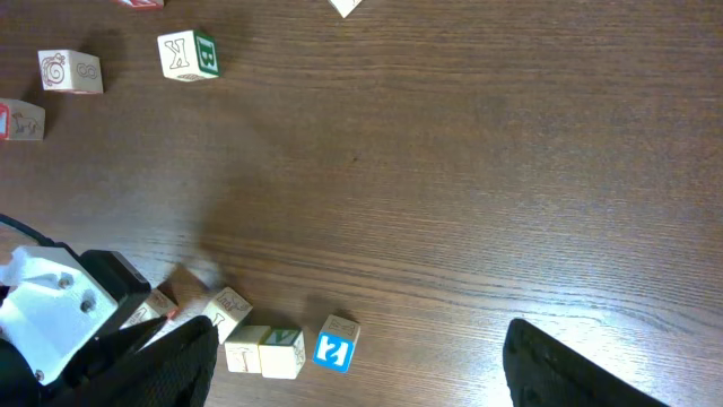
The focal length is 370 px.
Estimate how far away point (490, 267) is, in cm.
29.3
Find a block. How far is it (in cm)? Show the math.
Location: (186, 46)
Edge pixels: (160, 60), (216, 51)
Span in the image = √((216 - 160)² + (60 - 51)²) = 57 px
Actual span ≈ 4.2 cm
Depth = focal length × actual span / span in the image = 370 × 4.2 / 57 = 27.3 cm
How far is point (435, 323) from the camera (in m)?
0.309
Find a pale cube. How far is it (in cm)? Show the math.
Location: (69, 67)
Edge pixels: (70, 50), (70, 92)
Span in the image = 92 - 50 = 42 px
Actual span ≈ 3.3 cm
Depth = focal length × actual span / span in the image = 370 × 3.3 / 42 = 29.1 cm
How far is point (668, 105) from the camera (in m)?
0.254
